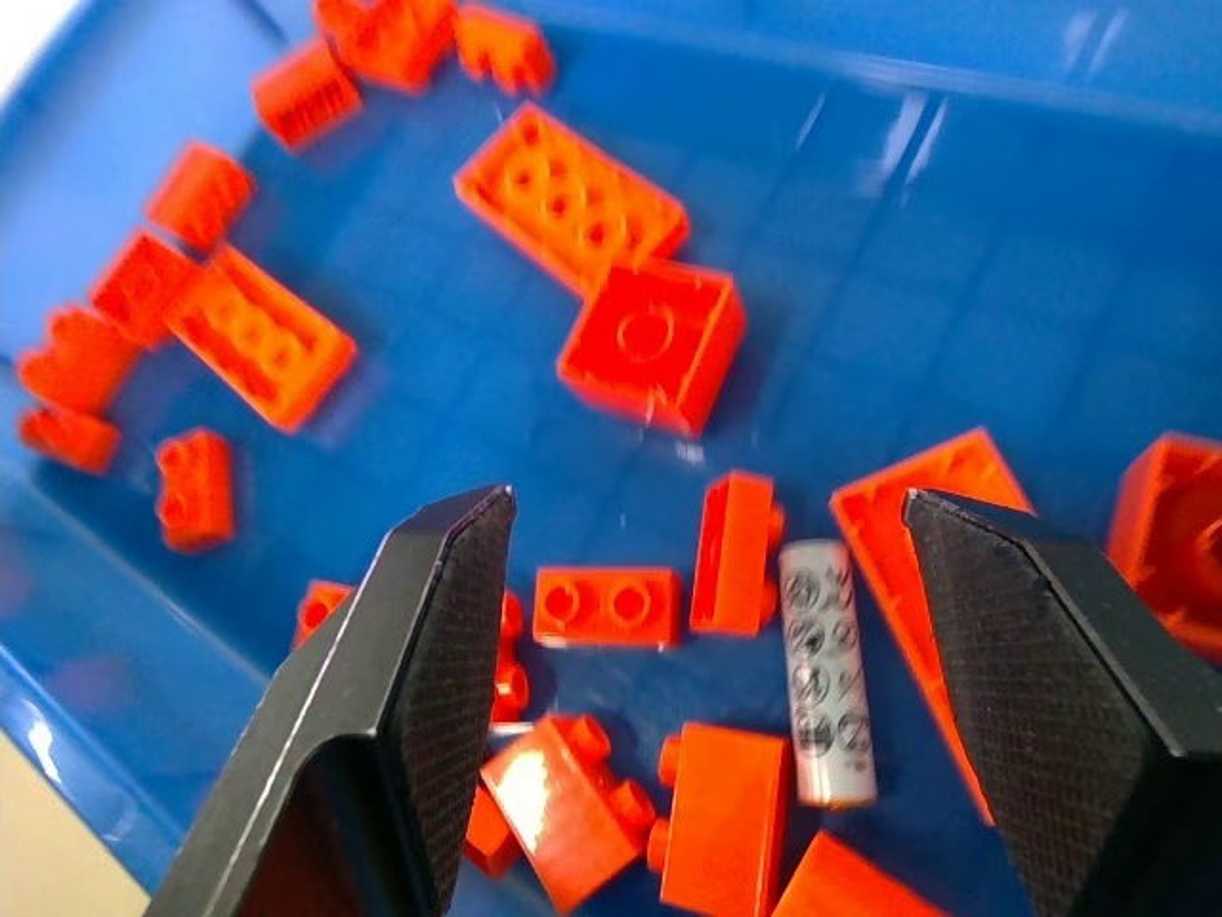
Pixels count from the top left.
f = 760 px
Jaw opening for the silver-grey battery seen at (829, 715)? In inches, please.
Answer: 0.5 inches
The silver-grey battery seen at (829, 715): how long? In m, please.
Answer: 0.047 metres
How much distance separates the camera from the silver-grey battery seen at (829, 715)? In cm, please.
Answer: 13.6 centimetres
